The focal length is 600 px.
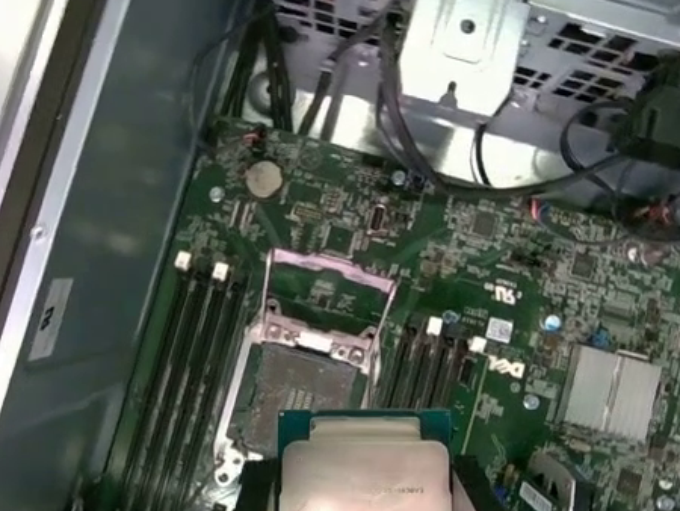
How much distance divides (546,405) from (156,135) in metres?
0.242

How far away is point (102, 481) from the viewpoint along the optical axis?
0.319 m

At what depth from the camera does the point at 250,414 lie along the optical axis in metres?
0.321

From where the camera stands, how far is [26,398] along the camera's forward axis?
21.2 cm

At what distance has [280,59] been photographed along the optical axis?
34.2cm

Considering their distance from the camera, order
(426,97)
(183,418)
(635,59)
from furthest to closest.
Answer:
1. (183,418)
2. (635,59)
3. (426,97)

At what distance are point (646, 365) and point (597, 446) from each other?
0.051 metres

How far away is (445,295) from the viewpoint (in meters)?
0.328

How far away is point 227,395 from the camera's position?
0.321 meters

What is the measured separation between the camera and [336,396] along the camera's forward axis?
320 millimetres

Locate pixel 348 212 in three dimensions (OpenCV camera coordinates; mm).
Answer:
(5, -24, 331)

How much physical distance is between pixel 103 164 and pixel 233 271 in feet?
0.398

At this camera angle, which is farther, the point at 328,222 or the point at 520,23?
the point at 328,222

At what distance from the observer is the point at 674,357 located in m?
0.327

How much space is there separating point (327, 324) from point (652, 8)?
21.3 centimetres

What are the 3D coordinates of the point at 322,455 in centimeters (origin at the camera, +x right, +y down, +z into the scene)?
(-0.4, 5.0, 15.1)

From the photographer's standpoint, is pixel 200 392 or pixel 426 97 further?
pixel 200 392

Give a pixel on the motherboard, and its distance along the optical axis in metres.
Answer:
(561, 269), 0.329 metres
